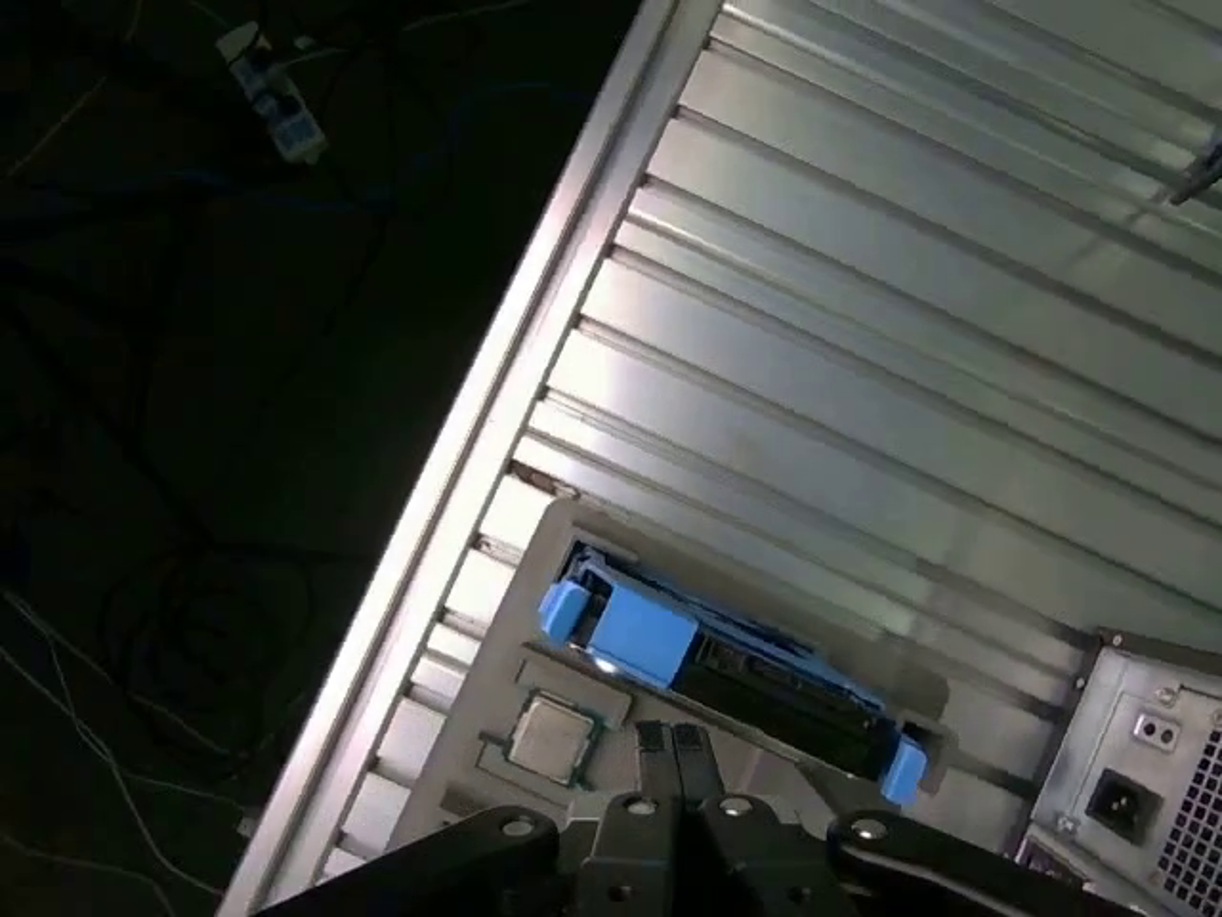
To tow the small square chip seen at column 554, row 736 over to the disk, which way should the robot drag it, left or right? -> Right.
If the only one of the small square chip seen at column 554, row 736 and the disk left unmoved is the one nearest the lens, is the disk left unmoved? -> Yes.
Assuming the small square chip seen at column 554, row 736 and the disk were identical in real size, which would cover more pixels, the small square chip seen at column 554, row 736 or the disk? -> The disk.
Which sideways nudge to the disk is the risky one with the small square chip seen at column 554, row 736 nearby, left or right from the camera's view? -> Left.
